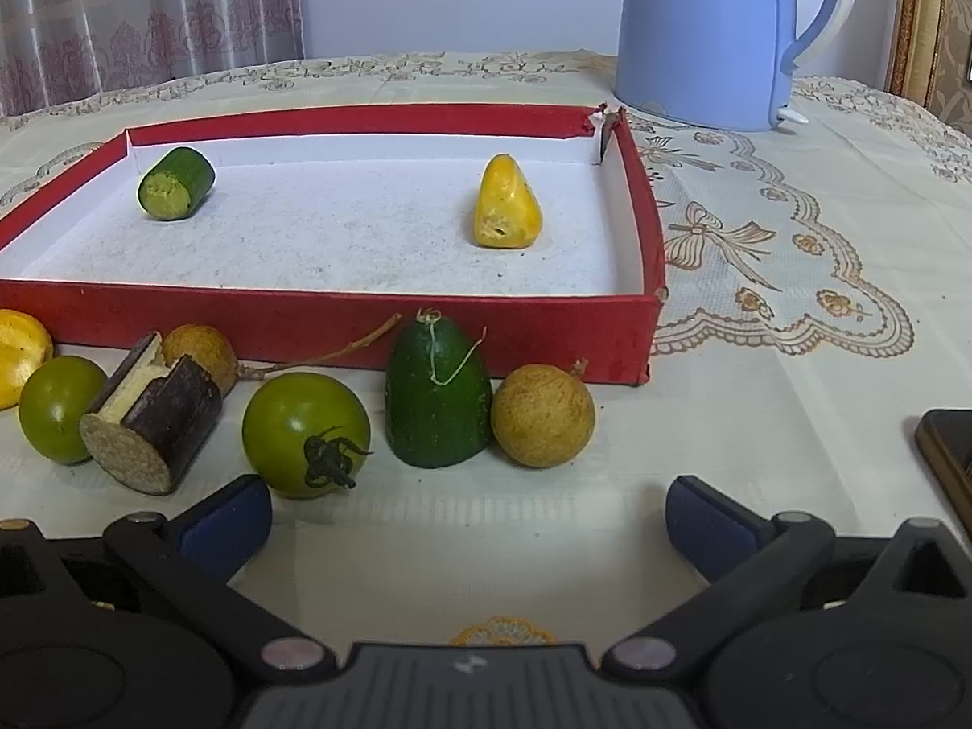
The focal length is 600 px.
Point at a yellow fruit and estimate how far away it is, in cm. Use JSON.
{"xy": [507, 216], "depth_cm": 24.7}
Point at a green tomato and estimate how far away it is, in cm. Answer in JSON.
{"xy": [64, 386], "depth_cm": 15.3}
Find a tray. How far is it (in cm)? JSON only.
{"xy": [332, 223], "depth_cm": 28.1}
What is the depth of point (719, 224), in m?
0.281
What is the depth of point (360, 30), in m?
1.215
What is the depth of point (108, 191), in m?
0.329
